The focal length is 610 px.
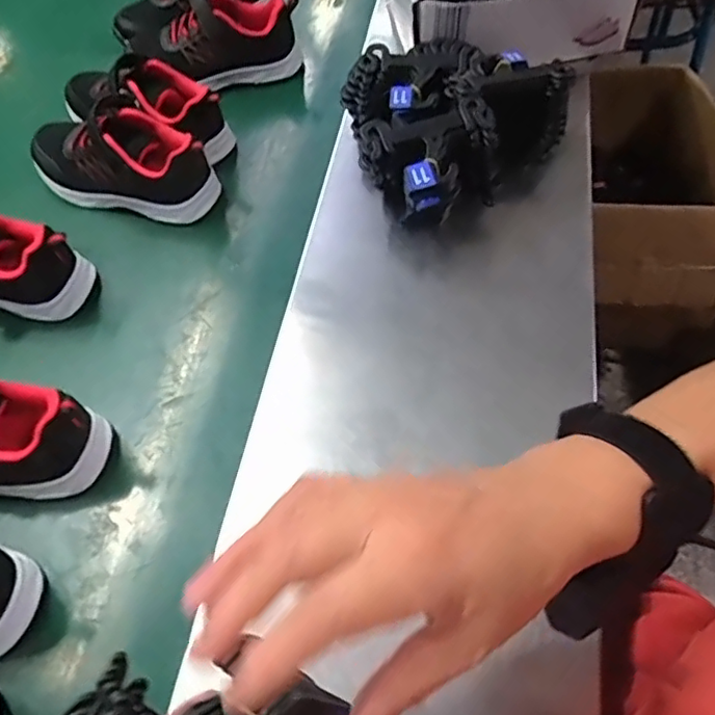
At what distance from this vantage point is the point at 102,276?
56.7 cm

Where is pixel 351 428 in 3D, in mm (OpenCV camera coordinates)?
(-4, 51, 440)

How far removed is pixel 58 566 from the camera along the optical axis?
0.429 m

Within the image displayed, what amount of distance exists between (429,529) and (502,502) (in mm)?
35

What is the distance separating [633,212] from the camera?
83.9 centimetres

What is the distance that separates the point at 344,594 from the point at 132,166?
47.6cm

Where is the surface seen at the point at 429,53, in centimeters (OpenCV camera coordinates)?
(6.6, -27.8, 56.1)

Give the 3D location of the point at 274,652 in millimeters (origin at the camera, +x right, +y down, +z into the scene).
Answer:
(-26, 94, 195)

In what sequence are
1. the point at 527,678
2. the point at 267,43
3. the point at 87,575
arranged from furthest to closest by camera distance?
the point at 267,43 > the point at 87,575 > the point at 527,678

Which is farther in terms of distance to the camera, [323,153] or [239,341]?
[323,153]

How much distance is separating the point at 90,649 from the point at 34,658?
1.49 inches

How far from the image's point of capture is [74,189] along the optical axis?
1.962 feet

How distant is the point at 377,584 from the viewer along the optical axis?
20.0cm

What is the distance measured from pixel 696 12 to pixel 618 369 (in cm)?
80.2

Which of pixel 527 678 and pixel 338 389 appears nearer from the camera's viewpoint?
pixel 527 678

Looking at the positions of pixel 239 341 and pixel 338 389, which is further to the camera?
pixel 239 341

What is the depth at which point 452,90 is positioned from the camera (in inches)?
20.86

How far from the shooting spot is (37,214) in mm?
600

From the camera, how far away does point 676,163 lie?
1152mm

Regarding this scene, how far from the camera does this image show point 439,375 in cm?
46.1

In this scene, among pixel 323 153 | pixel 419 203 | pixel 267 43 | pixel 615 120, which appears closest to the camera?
pixel 419 203

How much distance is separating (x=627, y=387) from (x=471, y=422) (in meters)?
0.940

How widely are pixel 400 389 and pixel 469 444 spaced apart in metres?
0.064
